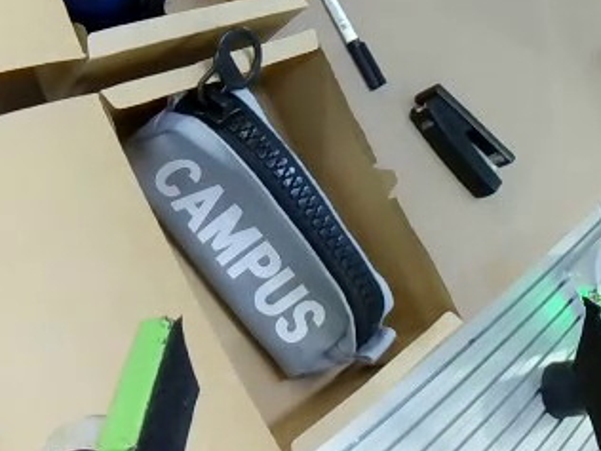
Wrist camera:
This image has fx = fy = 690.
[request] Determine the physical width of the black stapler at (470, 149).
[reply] about 5.2 cm
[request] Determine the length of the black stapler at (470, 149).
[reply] about 12.0 cm
